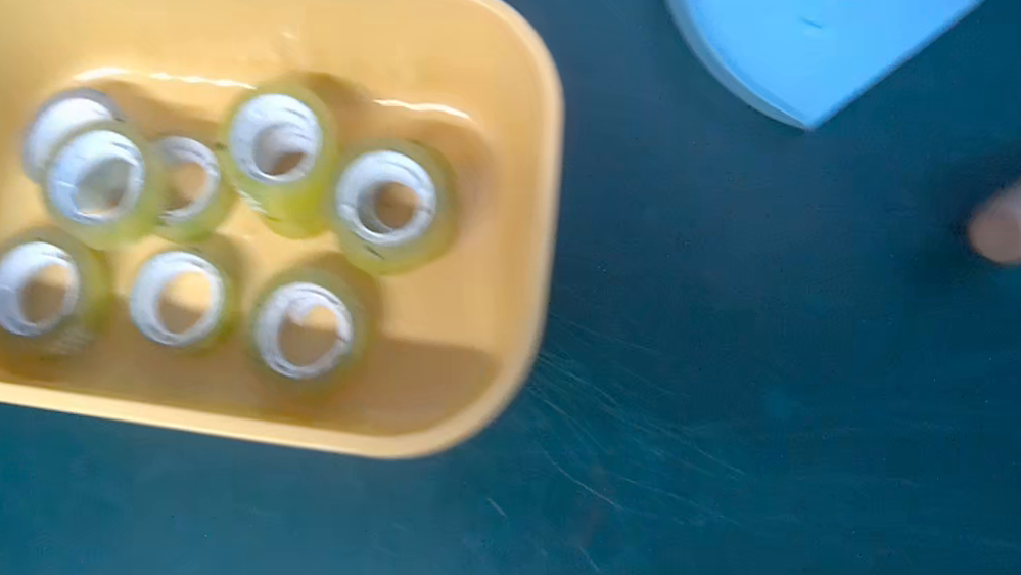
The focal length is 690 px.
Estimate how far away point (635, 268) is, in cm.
30.4
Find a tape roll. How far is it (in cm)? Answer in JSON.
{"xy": [398, 182], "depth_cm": 29.0}
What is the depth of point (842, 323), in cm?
29.7
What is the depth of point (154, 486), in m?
0.29
